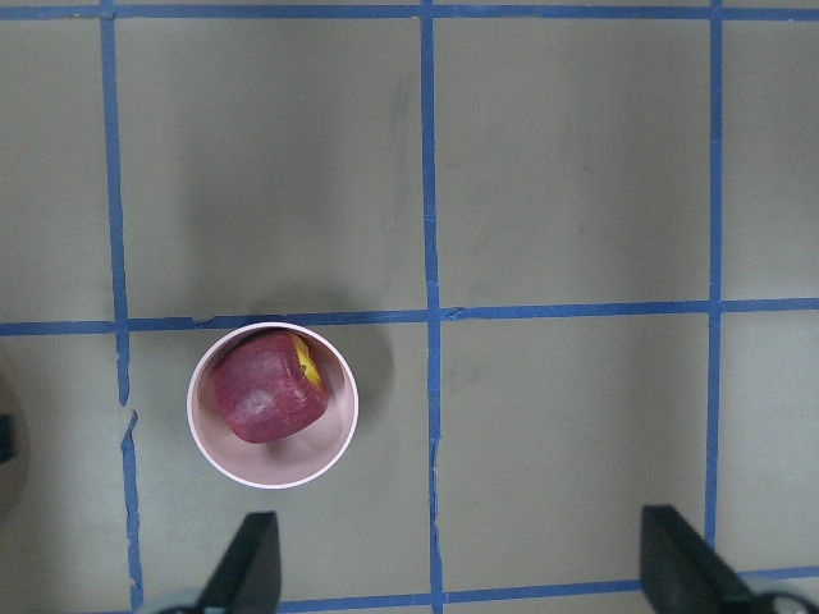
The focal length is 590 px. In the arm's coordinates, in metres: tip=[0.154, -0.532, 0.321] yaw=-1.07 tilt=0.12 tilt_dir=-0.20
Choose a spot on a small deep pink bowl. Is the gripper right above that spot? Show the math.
Small deep pink bowl: at (291, 461)
Where the gripper would land: (399, 377)
Offset right in the picture ≈ -0.085 m
Offset up in the picture ≈ -0.058 m
Picture right, in the arm's axes = (cos(yaw), sin(yaw)) = (cos(-1.07), sin(-1.07)) = (0.480, -0.877)
Picture up, in the arm's axes = (-sin(yaw), cos(yaw)) = (0.877, 0.480)
Move = offset right × picture right + offset up × picture up = -0.085 × (0.480, -0.877) + (-0.058) × (0.877, 0.480) = (-0.092, 0.047) m
Target = tip + move = (0.154, -0.532) + (-0.092, 0.047) = (0.062, -0.485) m
Distance to move = √((-0.092)² + 0.047²) = 0.103 m
Lined up (within 0.02 m)? 0.103 ≥ 0.02, so no
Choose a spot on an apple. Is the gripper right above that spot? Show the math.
Apple: at (269, 390)
Where the gripper would land: (399, 377)
Offset right in the picture ≈ -0.093 m
Offset up in the picture ≈ 0.003 m
Picture right, in the arm's axes = (cos(yaw), sin(yaw)) = (cos(-1.07), sin(-1.07)) = (0.480, -0.877)
Picture up, in the arm's axes = (-sin(yaw), cos(yaw)) = (0.877, 0.480)
Move = offset right × picture right + offset up × picture up = -0.093 × (0.480, -0.877) + 0.003 × (0.877, 0.480) = (-0.042, 0.083) m
Target = tip + move = (0.154, -0.532) + (-0.042, 0.083) = (0.112, -0.449) m
Distance to move = √((-0.042)² + 0.083²) = 0.093 m
Lined up (within 0.02 m)? 0.093 ≥ 0.02, so no
